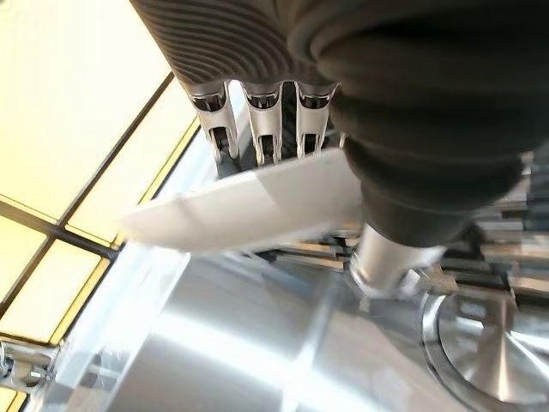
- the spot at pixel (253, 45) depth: 71 mm
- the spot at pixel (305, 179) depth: 102 mm
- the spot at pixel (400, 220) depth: 78 mm
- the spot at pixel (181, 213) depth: 131 mm
